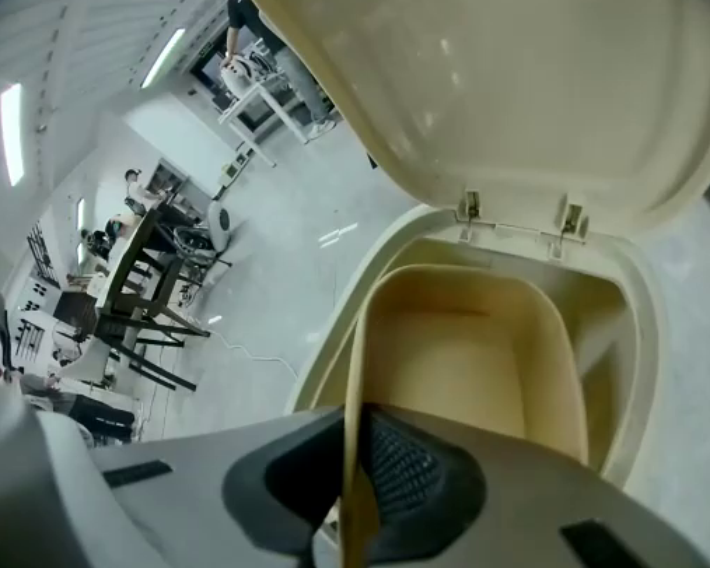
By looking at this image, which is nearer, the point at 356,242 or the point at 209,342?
the point at 356,242

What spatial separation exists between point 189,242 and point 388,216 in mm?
1869

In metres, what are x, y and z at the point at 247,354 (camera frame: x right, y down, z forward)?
(-0.498, 0.319, 0.873)

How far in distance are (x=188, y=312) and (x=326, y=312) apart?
167.5 centimetres

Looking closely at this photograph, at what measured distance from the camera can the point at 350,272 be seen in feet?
2.503

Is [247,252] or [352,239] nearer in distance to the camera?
[352,239]

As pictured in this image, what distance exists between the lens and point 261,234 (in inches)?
54.96

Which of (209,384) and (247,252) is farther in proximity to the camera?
(247,252)

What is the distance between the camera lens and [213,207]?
1495 millimetres

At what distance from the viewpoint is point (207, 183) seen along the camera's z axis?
335.0 cm

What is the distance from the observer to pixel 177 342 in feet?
4.464

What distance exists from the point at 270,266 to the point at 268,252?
5.78 inches

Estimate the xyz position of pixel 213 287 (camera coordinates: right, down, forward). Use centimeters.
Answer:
(-111.6, 1.4, 148.4)

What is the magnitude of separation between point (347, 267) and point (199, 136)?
4.823 meters

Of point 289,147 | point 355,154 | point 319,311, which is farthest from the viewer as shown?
point 289,147

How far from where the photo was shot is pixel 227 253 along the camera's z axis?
5.368 feet

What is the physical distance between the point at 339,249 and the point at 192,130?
473.9cm

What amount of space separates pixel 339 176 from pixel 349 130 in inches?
28.97

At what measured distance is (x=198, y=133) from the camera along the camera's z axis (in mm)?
3132

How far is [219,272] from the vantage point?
61.37 inches

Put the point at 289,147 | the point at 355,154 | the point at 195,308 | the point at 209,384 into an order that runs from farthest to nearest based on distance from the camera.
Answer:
1. the point at 289,147
2. the point at 195,308
3. the point at 355,154
4. the point at 209,384

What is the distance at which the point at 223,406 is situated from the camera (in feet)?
2.656

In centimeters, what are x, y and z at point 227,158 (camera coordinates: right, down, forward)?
(-267.3, -268.6, 374.8)
